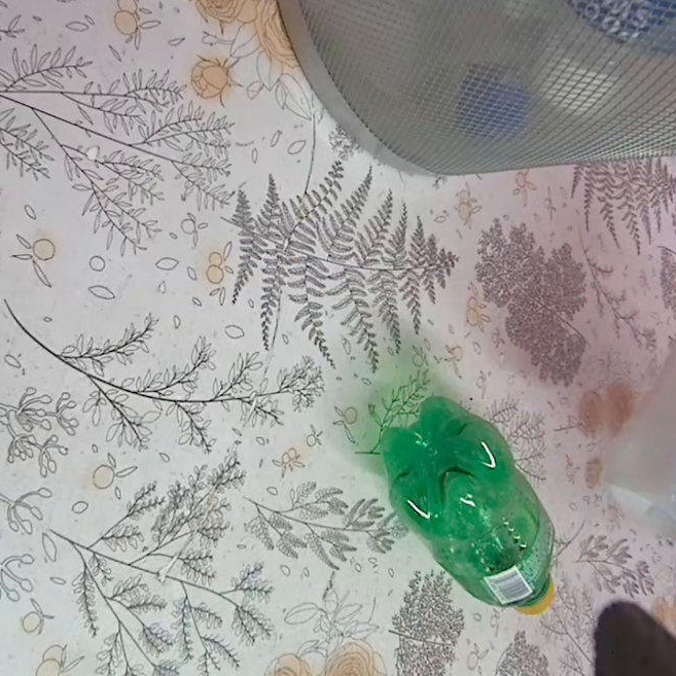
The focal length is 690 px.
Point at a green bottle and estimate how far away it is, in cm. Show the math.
Position in the image: (461, 494)
Opposite edges: (432, 549), (521, 474)
Apparent size = sqrt((521 - 432)^2 + (549 - 474)^2) = 116 px
Real size: about 5.4 cm
Distance from the camera = focal length * real size / apparent size = 690 * 5.4 / 116 = 32.1 cm
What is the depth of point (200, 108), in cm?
31.7
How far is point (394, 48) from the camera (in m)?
0.30
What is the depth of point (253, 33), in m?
0.34
